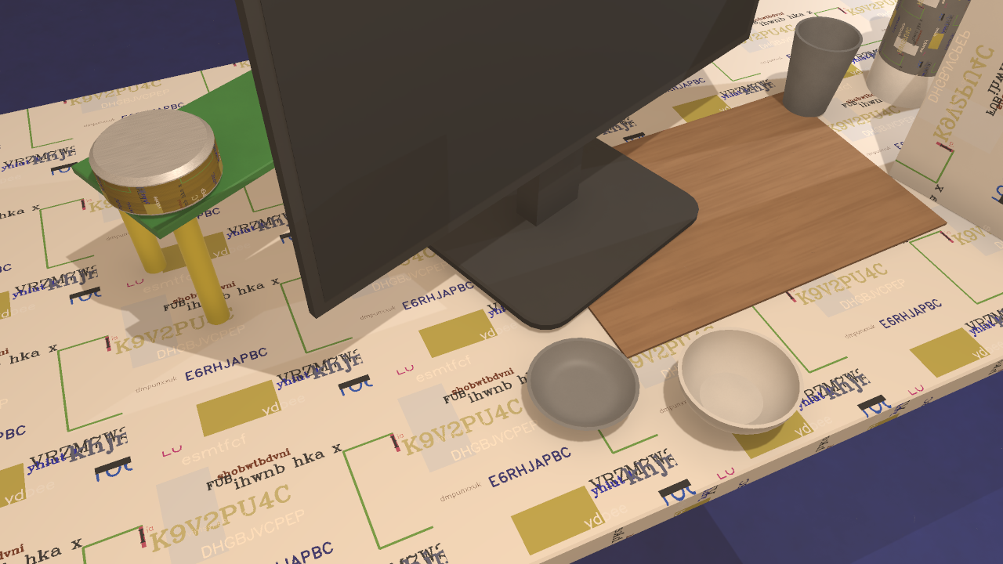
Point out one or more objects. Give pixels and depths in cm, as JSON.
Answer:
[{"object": "can", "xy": [156, 162], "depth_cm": 56.9}]

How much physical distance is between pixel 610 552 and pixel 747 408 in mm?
729

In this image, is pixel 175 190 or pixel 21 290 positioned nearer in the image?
pixel 175 190

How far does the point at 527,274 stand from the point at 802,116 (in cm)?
38.1

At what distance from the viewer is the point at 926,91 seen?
877 mm

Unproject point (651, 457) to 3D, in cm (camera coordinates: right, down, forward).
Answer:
(10.9, 12.7, 60.1)

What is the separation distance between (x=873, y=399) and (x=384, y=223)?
1.296ft

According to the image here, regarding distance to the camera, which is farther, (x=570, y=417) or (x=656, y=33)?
(x=656, y=33)

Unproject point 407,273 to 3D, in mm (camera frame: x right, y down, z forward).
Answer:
(-82, -7, 717)

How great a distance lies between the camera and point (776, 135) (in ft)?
2.796

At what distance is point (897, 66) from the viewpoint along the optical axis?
86.9cm

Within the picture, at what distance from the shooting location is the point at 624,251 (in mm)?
722

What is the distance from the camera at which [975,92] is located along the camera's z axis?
712mm

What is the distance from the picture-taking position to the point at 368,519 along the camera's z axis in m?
0.564

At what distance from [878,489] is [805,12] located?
79.0cm

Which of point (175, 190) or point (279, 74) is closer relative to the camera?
point (279, 74)

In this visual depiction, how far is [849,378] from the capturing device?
2.135 ft

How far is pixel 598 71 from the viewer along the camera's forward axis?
654 mm
